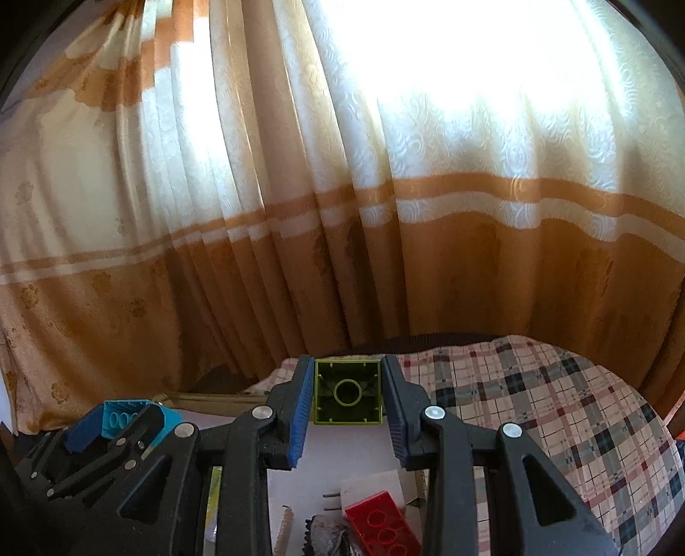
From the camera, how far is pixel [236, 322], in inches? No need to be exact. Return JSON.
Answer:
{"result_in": 33}
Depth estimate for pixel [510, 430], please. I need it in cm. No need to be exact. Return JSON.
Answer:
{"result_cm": 6}
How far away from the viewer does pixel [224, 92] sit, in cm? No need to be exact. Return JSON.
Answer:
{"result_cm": 40}
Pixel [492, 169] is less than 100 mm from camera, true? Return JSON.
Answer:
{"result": false}
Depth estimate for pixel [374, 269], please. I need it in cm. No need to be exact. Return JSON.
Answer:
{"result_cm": 46}
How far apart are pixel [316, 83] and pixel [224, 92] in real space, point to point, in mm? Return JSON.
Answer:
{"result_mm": 229}
